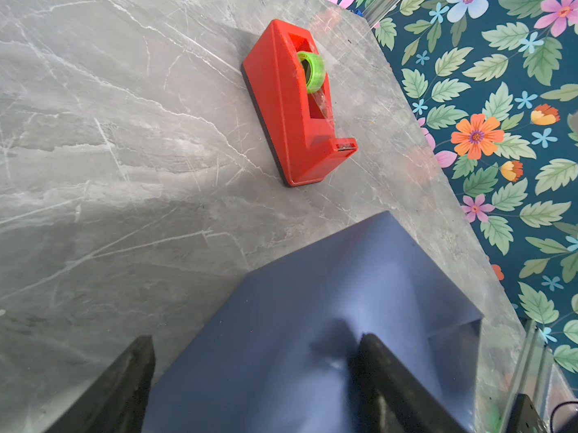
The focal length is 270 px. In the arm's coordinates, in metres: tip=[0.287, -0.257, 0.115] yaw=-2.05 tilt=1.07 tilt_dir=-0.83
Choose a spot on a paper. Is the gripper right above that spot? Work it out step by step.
Paper: pixel (304, 329)
Spot straight below the gripper: (254, 353)
Offset right in the picture ≈ 0.013 m
Offset up in the picture ≈ 0.007 m
Picture right, in the arm's axes = (cos(yaw), sin(yaw)) = (cos(-2.05), sin(-2.05)) = (-0.461, -0.887)
Picture up, in the arm's axes = (-sin(yaw), cos(yaw)) = (0.887, -0.461)
Move = offset right × picture right + offset up × picture up = 0.013 × (-0.461, -0.887) + 0.007 × (0.887, -0.461) = (0.000, -0.015) m
Target = tip + move = (0.287, -0.257) + (0.000, -0.015) = (0.287, -0.272) m
Distance to move = √(0.000² + (-0.015)²) = 0.015 m
Lined up (within 0.02 m)? 0.015 < 0.02, so yes
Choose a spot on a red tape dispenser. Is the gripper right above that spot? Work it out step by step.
Red tape dispenser: pixel (296, 103)
Spot straight below the gripper: (254, 353)
Offset right in the picture ≈ 0.084 m
Offset up in the picture ≈ 0.206 m
Picture right, in the arm's axes = (cos(yaw), sin(yaw)) = (cos(-2.05), sin(-2.05)) = (-0.461, -0.887)
Picture up, in the arm's axes = (-sin(yaw), cos(yaw)) = (0.887, -0.461)
Move = offset right × picture right + offset up × picture up = 0.084 × (-0.461, -0.887) + 0.206 × (0.887, -0.461) = (0.144, -0.169) m
Target = tip + move = (0.287, -0.257) + (0.144, -0.169) = (0.431, -0.426) m
Distance to move = √(0.144² + (-0.169)²) = 0.222 m
Lined up (within 0.02 m)? 0.222 ≥ 0.02, so no
